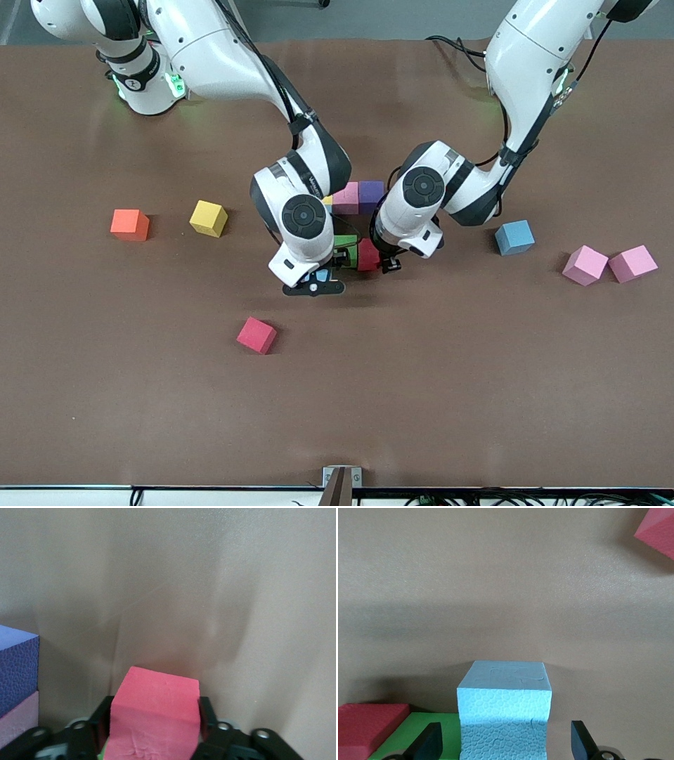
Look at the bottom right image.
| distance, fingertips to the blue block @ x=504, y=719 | 2.9 centimetres |
